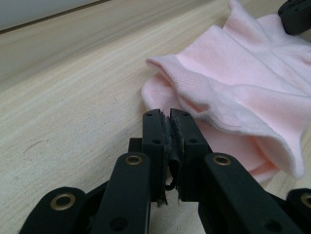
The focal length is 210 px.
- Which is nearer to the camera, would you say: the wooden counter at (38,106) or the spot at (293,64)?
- the wooden counter at (38,106)
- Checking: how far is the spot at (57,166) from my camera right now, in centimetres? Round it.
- 10 centimetres
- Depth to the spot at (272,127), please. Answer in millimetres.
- 112 millimetres
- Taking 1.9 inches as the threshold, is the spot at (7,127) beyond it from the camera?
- yes
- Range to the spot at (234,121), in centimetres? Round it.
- 9 centimetres
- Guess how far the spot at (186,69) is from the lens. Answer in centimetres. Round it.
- 12 centimetres
